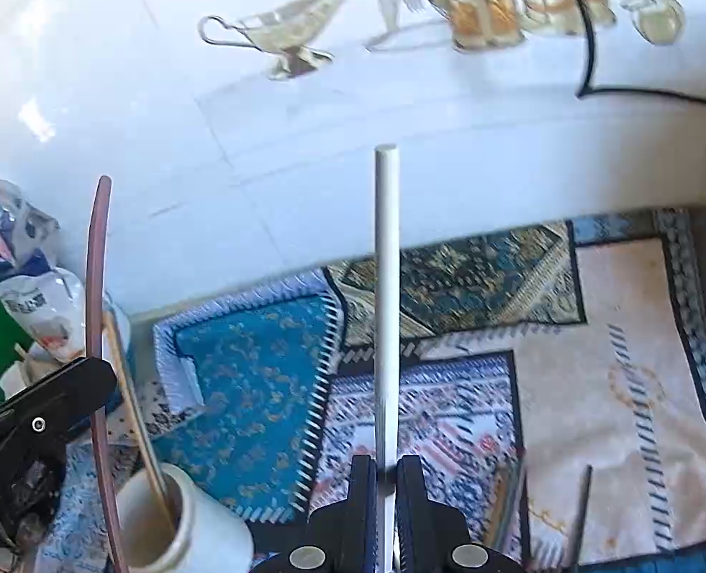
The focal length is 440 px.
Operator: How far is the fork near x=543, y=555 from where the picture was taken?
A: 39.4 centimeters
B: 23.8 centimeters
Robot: B
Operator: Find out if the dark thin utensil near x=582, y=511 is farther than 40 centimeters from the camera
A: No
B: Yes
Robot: A
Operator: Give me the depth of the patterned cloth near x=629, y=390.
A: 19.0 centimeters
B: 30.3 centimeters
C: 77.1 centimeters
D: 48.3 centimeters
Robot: B
